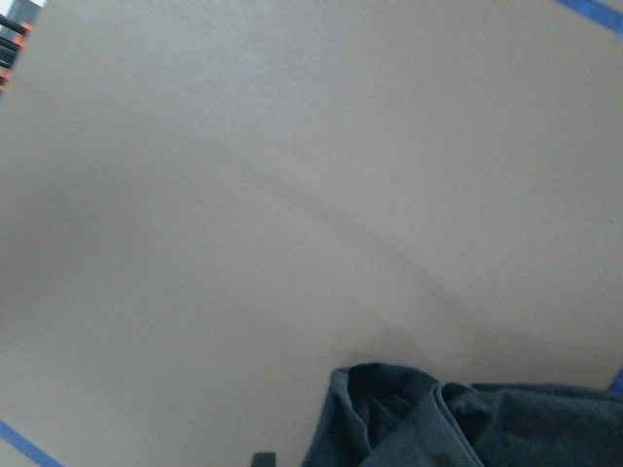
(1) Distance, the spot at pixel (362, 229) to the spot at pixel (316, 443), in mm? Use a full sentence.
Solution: As the crow flies, the spot at pixel (362, 229) to the spot at pixel (316, 443) is 124 mm.
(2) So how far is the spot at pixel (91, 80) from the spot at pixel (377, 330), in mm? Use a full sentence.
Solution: Measured point to point, the spot at pixel (91, 80) and the spot at pixel (377, 330) are 232 mm apart.
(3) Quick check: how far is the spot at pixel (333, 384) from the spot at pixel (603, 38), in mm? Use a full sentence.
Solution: Between the spot at pixel (333, 384) and the spot at pixel (603, 38), the distance is 233 mm.
